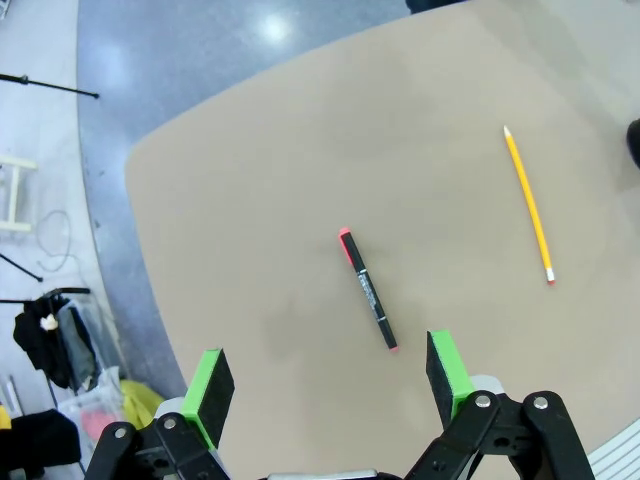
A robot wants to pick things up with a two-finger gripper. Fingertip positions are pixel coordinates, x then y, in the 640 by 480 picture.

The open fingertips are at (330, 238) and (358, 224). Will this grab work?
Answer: No

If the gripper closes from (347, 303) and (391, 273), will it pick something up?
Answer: Yes

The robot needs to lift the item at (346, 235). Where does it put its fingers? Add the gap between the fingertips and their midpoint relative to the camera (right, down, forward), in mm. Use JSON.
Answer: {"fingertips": [[355, 295], [384, 282]], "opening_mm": 33, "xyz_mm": [49, 42, 373]}

